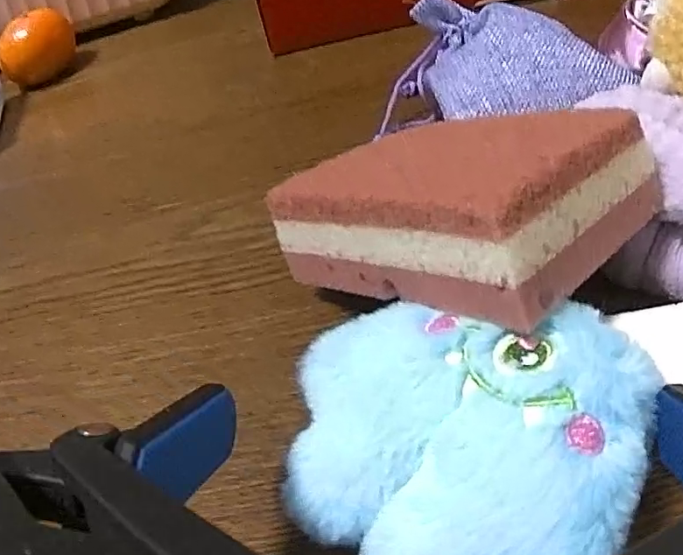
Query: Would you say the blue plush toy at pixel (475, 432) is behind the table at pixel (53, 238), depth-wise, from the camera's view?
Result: No
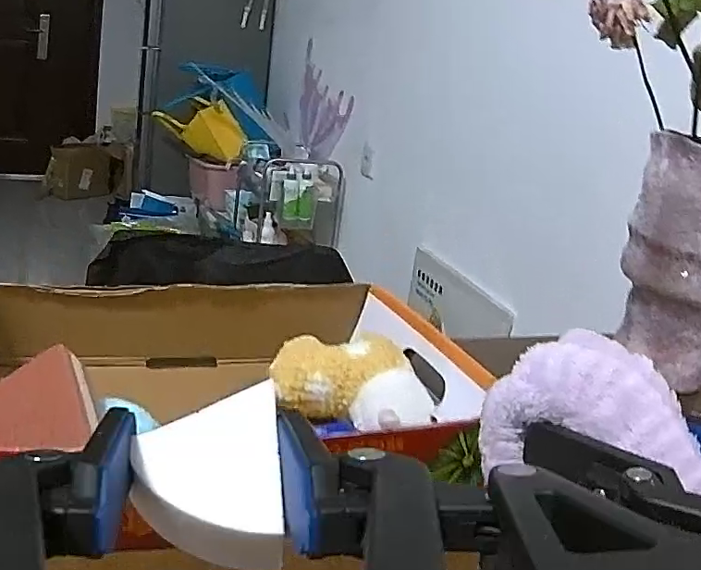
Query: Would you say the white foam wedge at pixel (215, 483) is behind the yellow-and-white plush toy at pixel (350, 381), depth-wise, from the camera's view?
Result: No
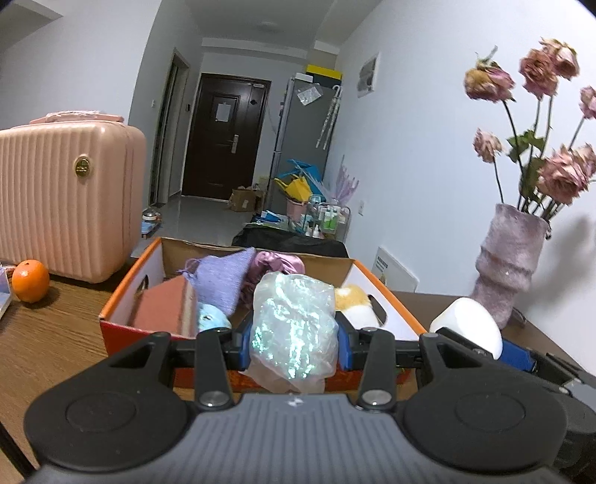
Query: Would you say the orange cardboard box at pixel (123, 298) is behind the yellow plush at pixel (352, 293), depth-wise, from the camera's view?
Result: No
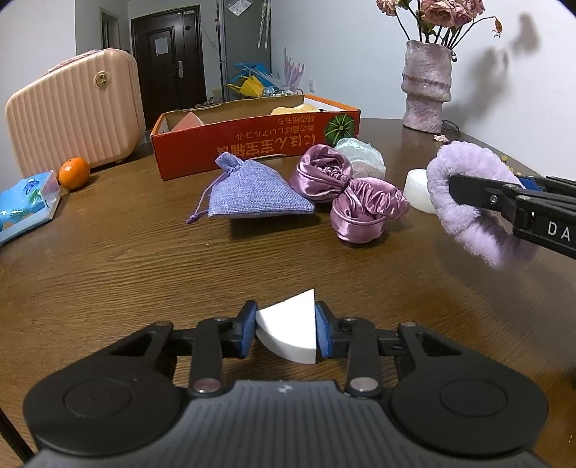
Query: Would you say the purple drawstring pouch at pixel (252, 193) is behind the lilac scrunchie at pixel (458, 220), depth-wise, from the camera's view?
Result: Yes
